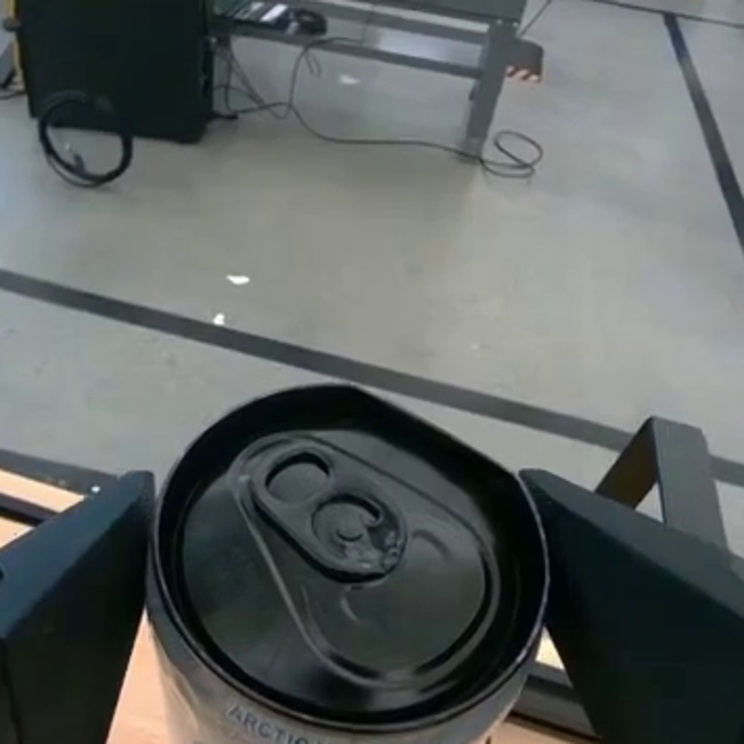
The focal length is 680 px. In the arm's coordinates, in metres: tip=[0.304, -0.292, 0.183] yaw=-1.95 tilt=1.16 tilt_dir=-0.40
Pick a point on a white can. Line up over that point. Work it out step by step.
White can: pixel (345, 521)
Where the gripper would land: (346, 494)
Offset right in the image ≈ -0.001 m
Offset up in the image ≈ -0.011 m
Image right, in the arm's axes = (cos(yaw), sin(yaw)) = (cos(-1.95), sin(-1.95)) = (-0.370, -0.929)
Image up, in the arm's axes = (-sin(yaw), cos(yaw)) = (0.929, -0.370)
Move = offset right * image right + offset up * image up = -0.001 * (-0.370, -0.929) + (-0.011) * (0.929, -0.370) = (-0.010, 0.005) m
New position = tip + move = (0.304, -0.292) + (-0.010, 0.005) = (0.294, -0.287) m
Length of the move = sqrt((-0.010)^2 + 0.005^2) = 0.011 m
Lined up already (within 0.02 m)? 0.011 < 0.02, so yes
